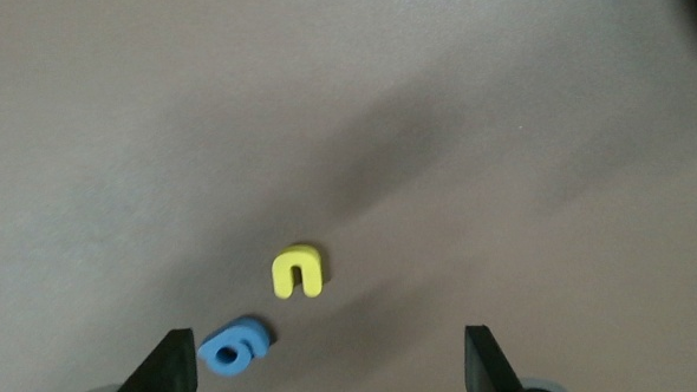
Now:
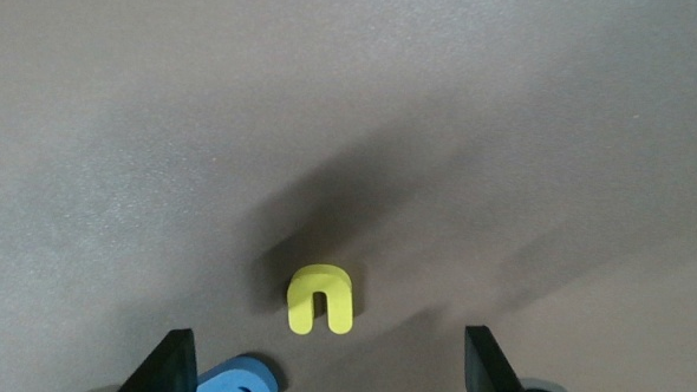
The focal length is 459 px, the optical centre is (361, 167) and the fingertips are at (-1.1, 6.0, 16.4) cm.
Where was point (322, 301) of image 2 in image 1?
[298, 273]
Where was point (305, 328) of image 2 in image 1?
[286, 294]
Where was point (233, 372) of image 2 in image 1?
[235, 329]
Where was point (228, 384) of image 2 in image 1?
[231, 338]
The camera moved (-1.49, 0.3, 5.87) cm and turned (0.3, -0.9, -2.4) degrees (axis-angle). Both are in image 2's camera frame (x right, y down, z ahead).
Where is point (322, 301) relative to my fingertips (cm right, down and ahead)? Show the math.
In image 1: (298, 273)
Lens distortion: small
Without the rotation = (298, 273) rotated by (-0.3, 0.9, 2.4) degrees = (301, 273)
Parallax in y = 273 - 301 = -28 px
Pixels from centre = 273 - 167 = 106 px
Depth = (focal length * move down - pixels from centre * move ahead) / parallax = (459 * 0.3 - 106 * 5.87) / (-28) = (137.7 - 622.22) / (-28) = -484.52 / (-28) = 17.3 cm
Right of the camera = (x - centre x) * depth / focal length = (322 - 361) * 17.3 / 459 = -1.5 cm
Down from the camera = (y - centre y) * depth / focal length = (301 - 167) * 17.3 / 459 = 5.1 cm
From the fingertips = (right, down, depth) - fingertips = (-1.5, 5.1, 17.3) - (-1.1, 6.0, 16.4) = (-0.4, -0.9, 0.9) cm
Between the fingers? maybe
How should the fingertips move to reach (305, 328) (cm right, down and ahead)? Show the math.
In image 1: (286, 294)
Lens distortion: small
Without the rotation = (286, 294) rotated by (-0.3, 0.9, 2.4) degrees = (288, 293)
Parallax in y = 293 - 328 = -35 px
Pixels from centre = 293 - 167 = 126 px
Depth = (focal length * move down - pixels from centre * move ahead) / parallax = (459 * 0.3 - 126 * 5.87) / (-35) = (137.7 - 739.62) / (-35) = -601.92 / (-35) = 17.2 cm
Right of the camera = (x - centre x) * depth / focal length = (305 - 361) * 17.2 / 459 = -2.1 cm
Down from the camera = (y - centre y) * depth / focal length = (328 - 167) * 17.2 / 459 = 6.0 cm
From the fingertips = (right, down, depth) - fingertips = (-2.1, 6.0, 17.2) - (-1.1, 6.0, 16.4) = (-1.0, 0.0, 0.8) cm
Between the fingers? maybe
